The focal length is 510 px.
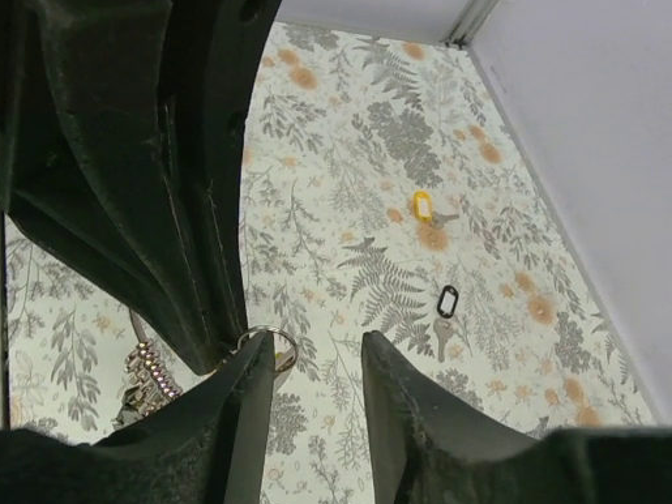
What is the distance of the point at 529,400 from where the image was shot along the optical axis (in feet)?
1.92

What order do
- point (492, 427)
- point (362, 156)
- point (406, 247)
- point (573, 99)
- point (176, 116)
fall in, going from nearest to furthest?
1. point (492, 427)
2. point (176, 116)
3. point (406, 247)
4. point (362, 156)
5. point (573, 99)

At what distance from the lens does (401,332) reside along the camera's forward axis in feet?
1.84

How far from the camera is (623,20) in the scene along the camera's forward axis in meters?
0.70

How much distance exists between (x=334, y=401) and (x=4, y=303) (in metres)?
0.31

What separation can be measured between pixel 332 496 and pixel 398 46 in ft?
2.25

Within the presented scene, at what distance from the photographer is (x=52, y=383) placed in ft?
1.32

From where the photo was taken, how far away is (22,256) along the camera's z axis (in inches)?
17.45

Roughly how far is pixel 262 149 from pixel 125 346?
11.33 inches

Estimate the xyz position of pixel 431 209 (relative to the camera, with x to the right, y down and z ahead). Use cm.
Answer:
(12.4, -5.5, 67.4)

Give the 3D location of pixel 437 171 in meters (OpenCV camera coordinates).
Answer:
(0.141, -0.111, 0.723)

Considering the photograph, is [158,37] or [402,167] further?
[402,167]

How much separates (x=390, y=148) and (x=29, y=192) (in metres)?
0.61

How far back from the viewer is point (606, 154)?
730mm

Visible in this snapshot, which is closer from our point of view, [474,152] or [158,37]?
[158,37]

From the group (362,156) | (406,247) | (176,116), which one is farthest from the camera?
(362,156)

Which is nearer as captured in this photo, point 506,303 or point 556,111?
point 506,303

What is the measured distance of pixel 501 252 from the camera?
69.1cm

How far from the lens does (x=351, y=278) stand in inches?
22.52

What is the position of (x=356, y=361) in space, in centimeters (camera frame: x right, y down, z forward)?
(2.1, 11.2, 52.3)

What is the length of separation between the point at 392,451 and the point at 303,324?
0.43 m

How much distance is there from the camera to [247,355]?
118mm
